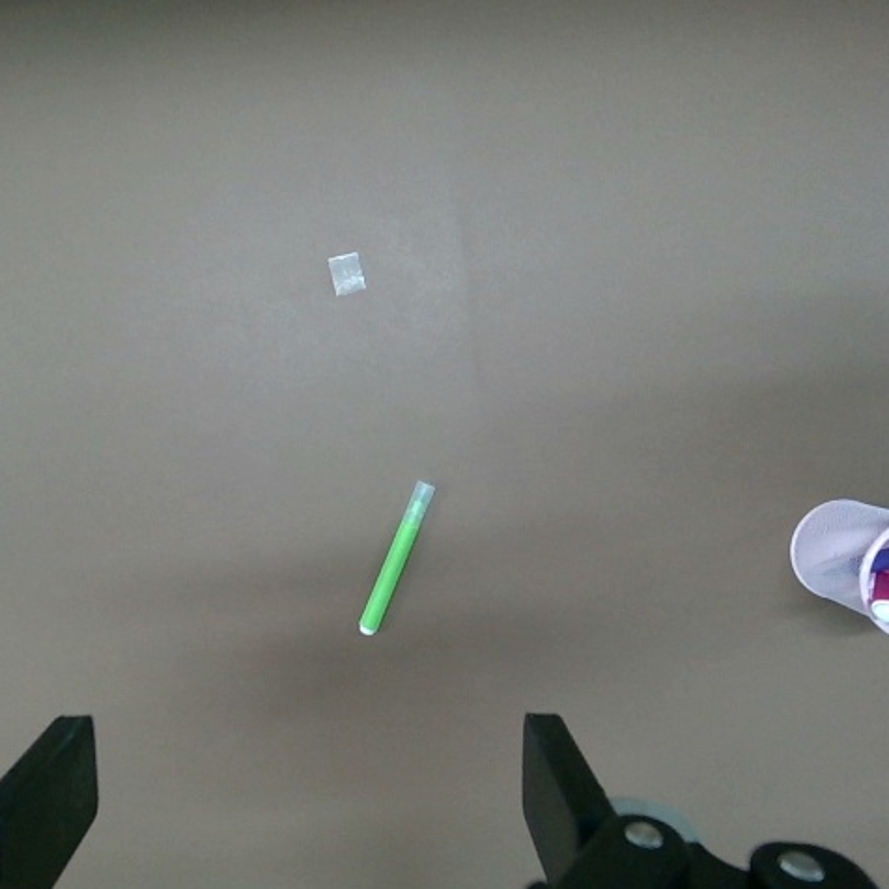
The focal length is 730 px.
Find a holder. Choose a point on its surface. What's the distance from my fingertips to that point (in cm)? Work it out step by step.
Where the fingertips would meet: at (311, 730), depth ≈ 16.4 cm
Holder: at (809, 559), depth ≈ 55.4 cm
Forward = object depth - fingertip depth = 55.4 - 16.4 = 39.0 cm
Right of the fingertips ≈ 35.9 cm
Down from the fingertips ≈ 1.7 cm
Straight-line distance = sqrt(forward^2 + right^2 + down^2) = sqrt(39.0^2 + 35.9^2 + 1.7^2) = 53.0 cm
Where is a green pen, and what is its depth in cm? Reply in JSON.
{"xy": [395, 559], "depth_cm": 57.7}
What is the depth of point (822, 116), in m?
0.546
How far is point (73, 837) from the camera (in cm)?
13.7
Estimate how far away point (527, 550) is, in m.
0.583
